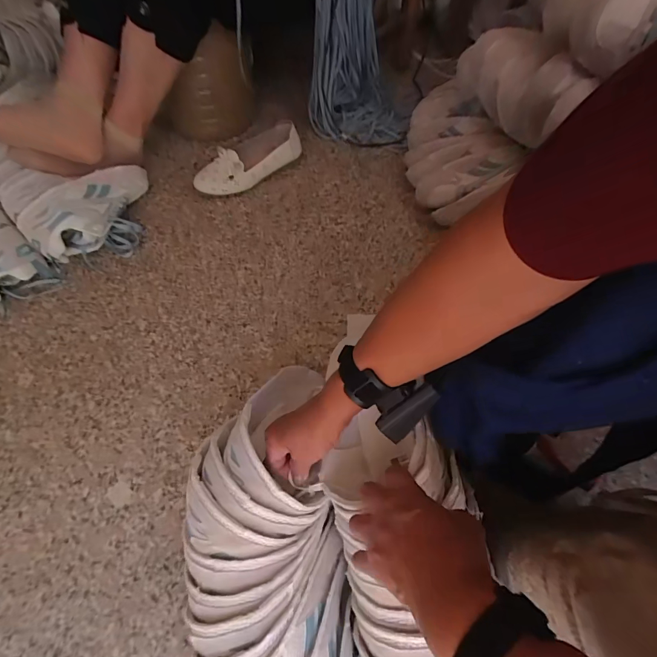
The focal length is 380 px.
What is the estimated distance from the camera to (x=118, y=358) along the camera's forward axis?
2.053 feet

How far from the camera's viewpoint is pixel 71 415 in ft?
1.911

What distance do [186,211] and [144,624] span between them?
0.676 meters

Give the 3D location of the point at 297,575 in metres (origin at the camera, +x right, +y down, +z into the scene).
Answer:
(-0.032, 0.250, 0.388)

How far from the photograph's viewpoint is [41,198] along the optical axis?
2.017 feet

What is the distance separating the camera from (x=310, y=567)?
39.8cm

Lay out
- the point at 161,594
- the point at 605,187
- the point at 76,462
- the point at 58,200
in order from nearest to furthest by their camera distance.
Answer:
the point at 605,187 < the point at 161,594 < the point at 76,462 < the point at 58,200

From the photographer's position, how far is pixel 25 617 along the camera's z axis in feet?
1.522

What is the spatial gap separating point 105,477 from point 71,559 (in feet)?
0.331

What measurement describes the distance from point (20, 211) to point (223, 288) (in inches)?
13.58

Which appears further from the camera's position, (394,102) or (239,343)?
(394,102)

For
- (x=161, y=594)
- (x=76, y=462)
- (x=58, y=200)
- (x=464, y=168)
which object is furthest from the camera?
(x=464, y=168)

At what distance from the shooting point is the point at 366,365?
1.122 feet

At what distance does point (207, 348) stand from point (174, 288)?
0.140 metres

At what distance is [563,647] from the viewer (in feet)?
0.724

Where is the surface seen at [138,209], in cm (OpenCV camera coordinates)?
(-38.0, -23.9, 76.6)

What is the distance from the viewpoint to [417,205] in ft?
2.639

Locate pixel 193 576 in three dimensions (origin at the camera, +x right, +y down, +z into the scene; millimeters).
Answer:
(-139, 256, 395)

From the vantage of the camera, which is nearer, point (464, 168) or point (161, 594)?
point (161, 594)

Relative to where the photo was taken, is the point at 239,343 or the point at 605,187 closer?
the point at 605,187

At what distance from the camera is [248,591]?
0.372 meters

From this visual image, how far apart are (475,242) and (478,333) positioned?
0.072 m

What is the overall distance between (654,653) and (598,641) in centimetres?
3.2
